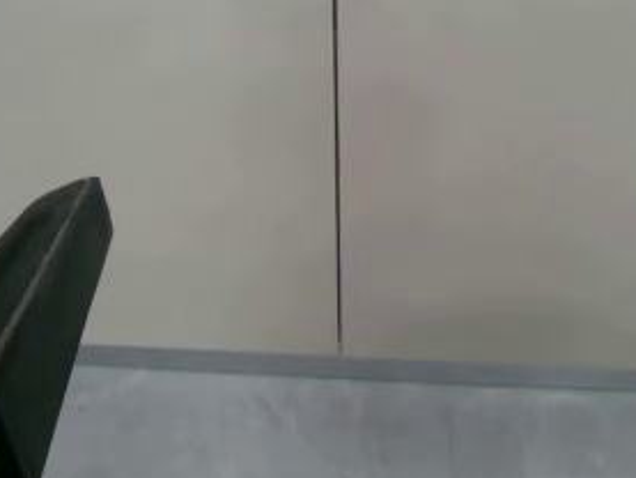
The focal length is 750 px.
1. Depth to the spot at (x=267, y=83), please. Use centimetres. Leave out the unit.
53.2
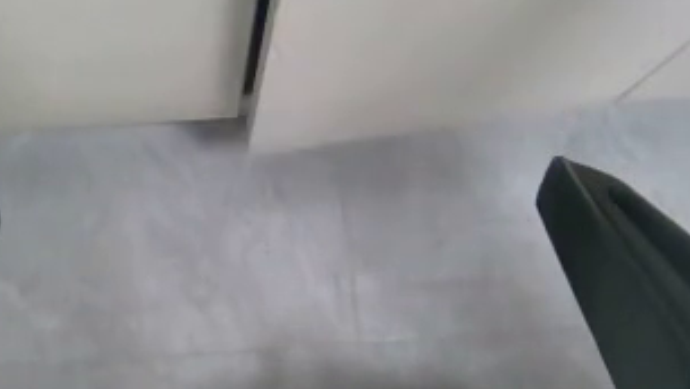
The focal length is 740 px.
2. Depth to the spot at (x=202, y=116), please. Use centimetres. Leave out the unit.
70.4
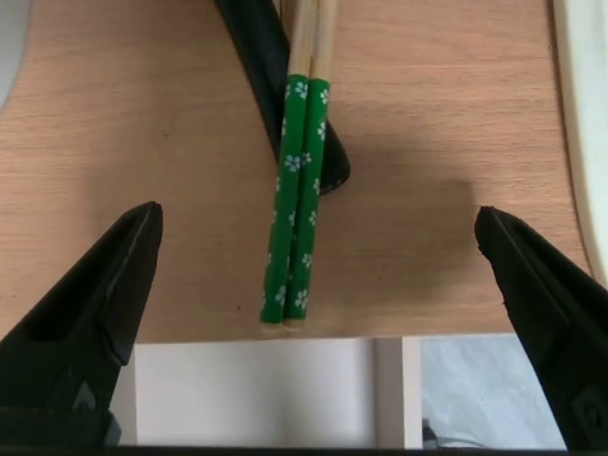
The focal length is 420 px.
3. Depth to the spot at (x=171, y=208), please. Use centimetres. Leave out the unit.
15.5
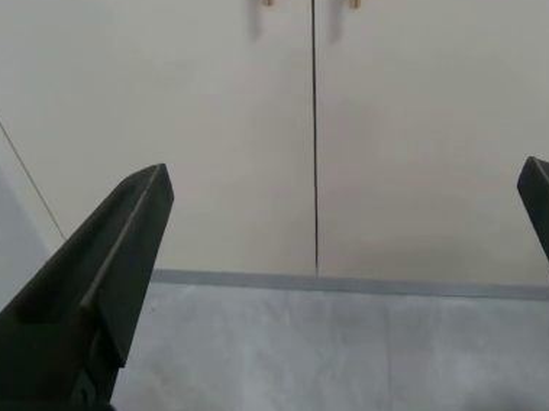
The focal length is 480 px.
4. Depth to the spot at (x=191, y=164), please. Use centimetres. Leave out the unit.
60.8
